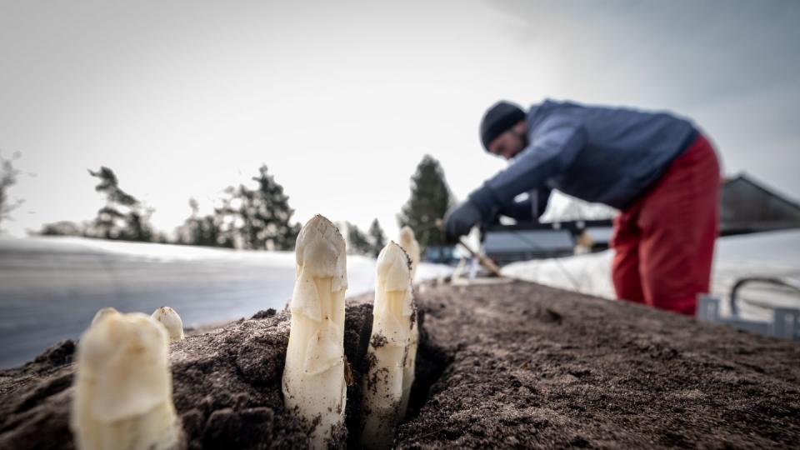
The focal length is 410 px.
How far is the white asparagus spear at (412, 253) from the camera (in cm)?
52.5
